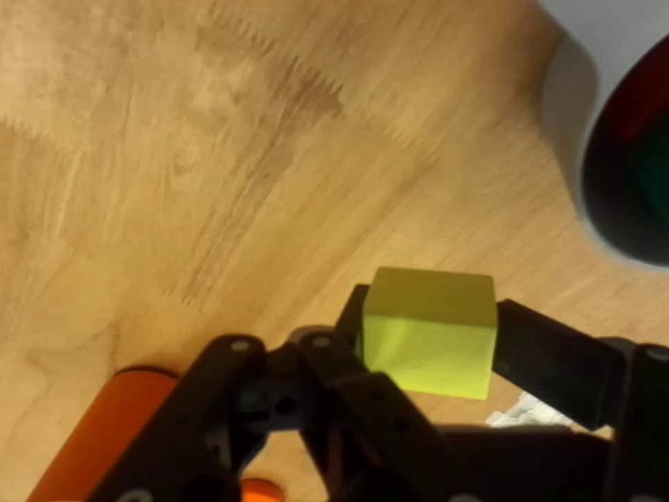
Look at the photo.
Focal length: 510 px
* **camera depth of the yellow cube near (428,359) (millimetres):** 136
* **the yellow cube near (428,359) distance from point (18,447) (millimetres):** 332
* **depth to point (490,63) (millimetres):** 183
* **deeper of point (229,360) and point (327,177):** point (327,177)
* **sensor-to-point (665,298) distance (millimetres):** 247
* **sensor-to-point (420,447) distance (millimetres):** 81
* **point (196,144) camera depth (millimetres):** 206
